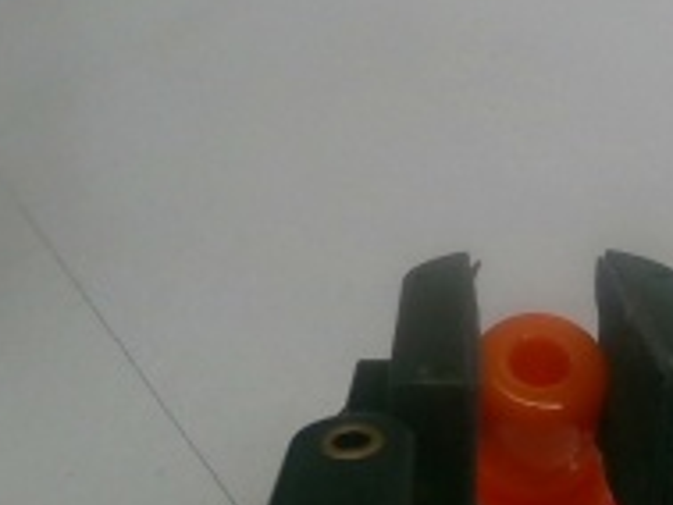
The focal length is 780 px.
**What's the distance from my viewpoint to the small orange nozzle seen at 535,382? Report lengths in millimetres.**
92

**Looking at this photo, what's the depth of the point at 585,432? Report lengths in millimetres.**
90

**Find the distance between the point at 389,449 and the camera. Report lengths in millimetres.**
68

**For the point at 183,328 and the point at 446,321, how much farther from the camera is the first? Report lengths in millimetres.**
113

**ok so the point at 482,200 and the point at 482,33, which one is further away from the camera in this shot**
point at 482,33

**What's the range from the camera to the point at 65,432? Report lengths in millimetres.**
183

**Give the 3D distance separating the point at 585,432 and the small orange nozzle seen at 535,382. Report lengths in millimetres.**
8

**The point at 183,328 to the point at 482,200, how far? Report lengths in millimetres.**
83

